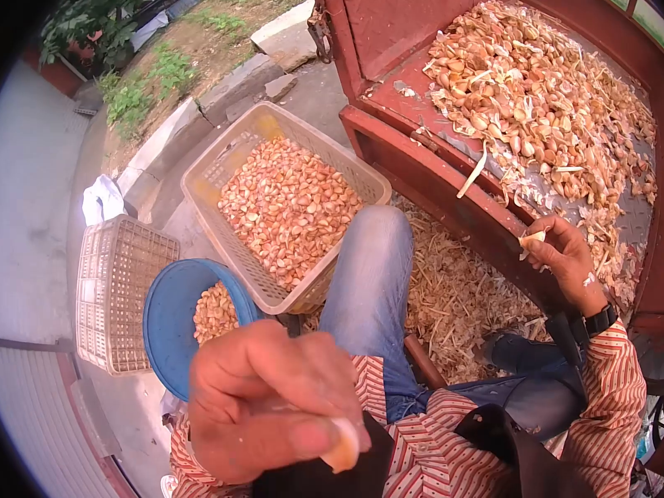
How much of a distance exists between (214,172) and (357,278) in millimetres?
647

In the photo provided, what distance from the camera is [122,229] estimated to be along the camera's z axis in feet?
2.239

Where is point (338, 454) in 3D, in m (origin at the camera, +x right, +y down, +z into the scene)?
(0.000, 0.072, 0.068)

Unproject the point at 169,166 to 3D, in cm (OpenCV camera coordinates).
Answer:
(-87.7, -44.0, 110.9)

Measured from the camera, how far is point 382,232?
0.387m

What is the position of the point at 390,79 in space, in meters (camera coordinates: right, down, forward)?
(0.098, -0.310, 0.380)

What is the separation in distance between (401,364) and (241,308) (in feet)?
0.978

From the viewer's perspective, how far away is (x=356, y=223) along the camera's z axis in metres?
0.410

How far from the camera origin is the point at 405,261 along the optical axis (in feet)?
1.310

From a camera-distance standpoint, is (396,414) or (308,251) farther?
(308,251)

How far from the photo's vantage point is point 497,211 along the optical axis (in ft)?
0.985

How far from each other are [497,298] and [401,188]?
0.387m

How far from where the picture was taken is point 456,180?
318mm

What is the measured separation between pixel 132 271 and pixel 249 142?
0.632 meters

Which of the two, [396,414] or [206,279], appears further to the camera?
[206,279]

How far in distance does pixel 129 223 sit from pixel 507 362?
1.248 metres

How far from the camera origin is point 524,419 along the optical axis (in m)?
0.223

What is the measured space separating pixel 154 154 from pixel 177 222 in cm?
45.4

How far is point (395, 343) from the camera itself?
1.246 feet

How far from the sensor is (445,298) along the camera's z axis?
2.015ft
